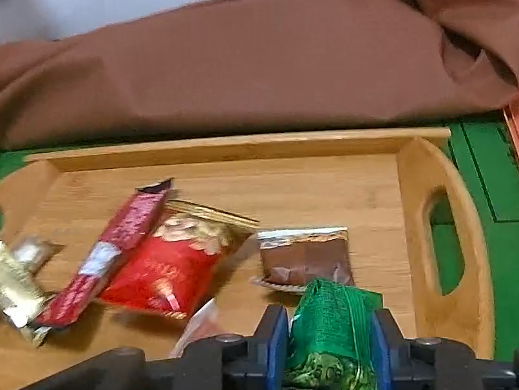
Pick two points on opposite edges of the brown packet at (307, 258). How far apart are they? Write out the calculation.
Physical size ≈ 4.9 cm
Edges: (261, 263), (349, 254)
Size in pixels = √((349 - 261)² + (263 - 254)²) = 88 px
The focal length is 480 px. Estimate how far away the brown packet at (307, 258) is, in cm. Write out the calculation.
Distance = focal length · physical size / size in pixels = 480 · 4.9 / 88 = 26.7 cm
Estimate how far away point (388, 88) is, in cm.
43.0
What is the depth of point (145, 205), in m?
0.324
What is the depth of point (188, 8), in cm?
54.3
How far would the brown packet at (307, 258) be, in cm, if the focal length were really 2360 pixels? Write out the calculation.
Distance = focal length · physical size / size in pixels = 2360 · 4.9 / 88 = 131.4 cm
